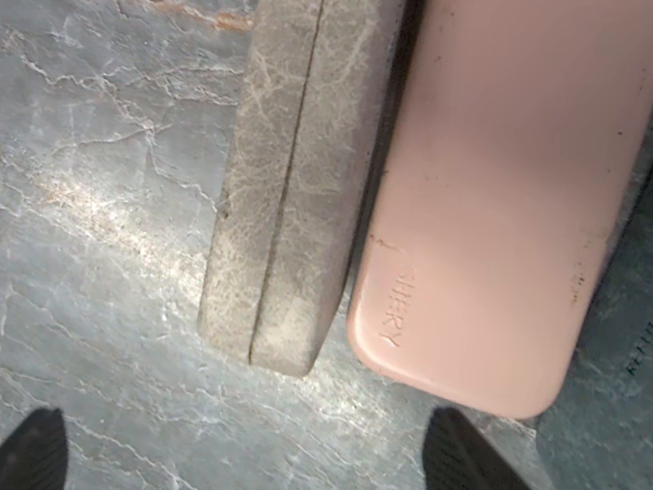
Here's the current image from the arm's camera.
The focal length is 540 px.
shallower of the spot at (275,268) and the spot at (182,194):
the spot at (275,268)
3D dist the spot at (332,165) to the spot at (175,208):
10 cm
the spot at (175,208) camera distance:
21 cm
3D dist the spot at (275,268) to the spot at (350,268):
7 cm
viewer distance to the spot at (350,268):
21 cm
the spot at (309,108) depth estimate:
13 cm
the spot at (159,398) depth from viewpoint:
23 cm
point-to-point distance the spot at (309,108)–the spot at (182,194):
9 cm
